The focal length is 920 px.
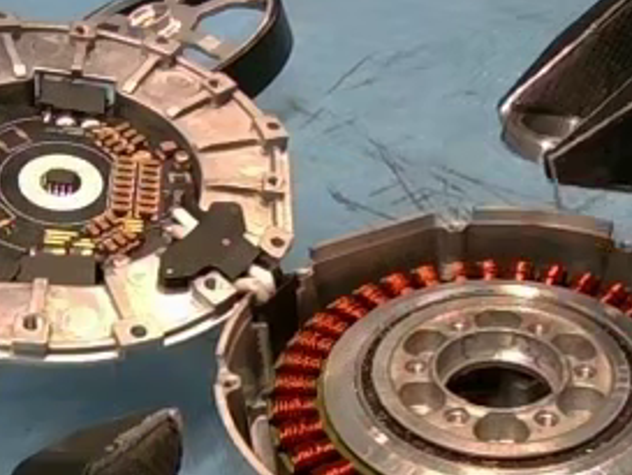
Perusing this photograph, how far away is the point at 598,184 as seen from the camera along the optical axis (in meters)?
0.143

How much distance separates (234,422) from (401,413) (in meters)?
0.026

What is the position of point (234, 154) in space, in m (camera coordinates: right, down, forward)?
(-0.016, -0.016, 0.192)

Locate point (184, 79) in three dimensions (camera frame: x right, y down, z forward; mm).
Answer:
(-28, -33, 206)

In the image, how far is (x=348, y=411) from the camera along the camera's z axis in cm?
14.3

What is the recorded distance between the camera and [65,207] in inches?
7.02

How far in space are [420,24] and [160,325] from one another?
0.816 ft

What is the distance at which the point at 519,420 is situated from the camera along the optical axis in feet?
0.447

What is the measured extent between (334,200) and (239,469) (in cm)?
13.2

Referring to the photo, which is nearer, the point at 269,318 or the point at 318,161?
the point at 269,318

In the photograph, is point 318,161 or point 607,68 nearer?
point 607,68

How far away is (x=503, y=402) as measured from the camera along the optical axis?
153mm

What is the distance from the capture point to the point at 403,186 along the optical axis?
10.23 inches

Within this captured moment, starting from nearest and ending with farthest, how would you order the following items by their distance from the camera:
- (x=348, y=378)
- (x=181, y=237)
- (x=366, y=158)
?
(x=348, y=378) → (x=181, y=237) → (x=366, y=158)

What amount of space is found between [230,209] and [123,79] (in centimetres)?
4.5

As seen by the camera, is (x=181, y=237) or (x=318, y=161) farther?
(x=318, y=161)

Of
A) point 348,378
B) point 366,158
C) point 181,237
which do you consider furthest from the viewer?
point 366,158

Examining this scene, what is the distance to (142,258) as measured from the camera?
0.563 ft

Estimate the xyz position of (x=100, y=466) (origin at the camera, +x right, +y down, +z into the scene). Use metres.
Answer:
(-0.019, 0.021, 0.081)

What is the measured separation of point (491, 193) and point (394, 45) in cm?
12.1

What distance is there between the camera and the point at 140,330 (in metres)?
0.153

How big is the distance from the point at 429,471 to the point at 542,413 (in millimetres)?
21

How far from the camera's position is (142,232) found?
17.6 cm
